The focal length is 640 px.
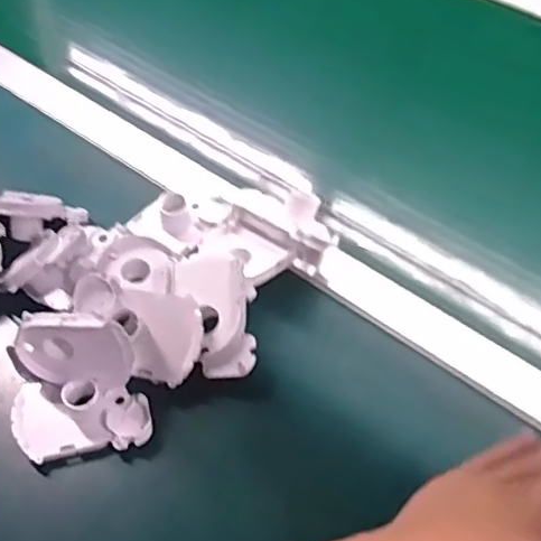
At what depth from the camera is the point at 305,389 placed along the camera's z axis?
484mm

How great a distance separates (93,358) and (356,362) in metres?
0.20

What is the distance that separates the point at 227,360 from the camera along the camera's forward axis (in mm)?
484

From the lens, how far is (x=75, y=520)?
43.3cm

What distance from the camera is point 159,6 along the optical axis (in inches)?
57.50

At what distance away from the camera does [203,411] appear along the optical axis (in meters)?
0.47

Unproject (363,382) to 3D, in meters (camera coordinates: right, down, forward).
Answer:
(0.071, 0.090, 0.498)

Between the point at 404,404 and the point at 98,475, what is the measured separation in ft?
0.78

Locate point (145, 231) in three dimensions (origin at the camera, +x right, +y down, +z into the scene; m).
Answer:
(-0.113, -0.030, 0.583)

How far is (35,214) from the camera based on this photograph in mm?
567

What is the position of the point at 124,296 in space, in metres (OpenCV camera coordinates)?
(-0.112, 0.022, 0.489)

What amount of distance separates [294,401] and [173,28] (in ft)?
3.92

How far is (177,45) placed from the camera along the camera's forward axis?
1493 mm

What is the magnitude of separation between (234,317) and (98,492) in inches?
6.56

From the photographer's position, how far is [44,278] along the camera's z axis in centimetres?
53.4

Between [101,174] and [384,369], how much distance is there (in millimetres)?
439

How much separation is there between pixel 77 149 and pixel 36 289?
29.6 cm

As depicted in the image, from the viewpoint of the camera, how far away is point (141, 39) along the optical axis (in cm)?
150.7
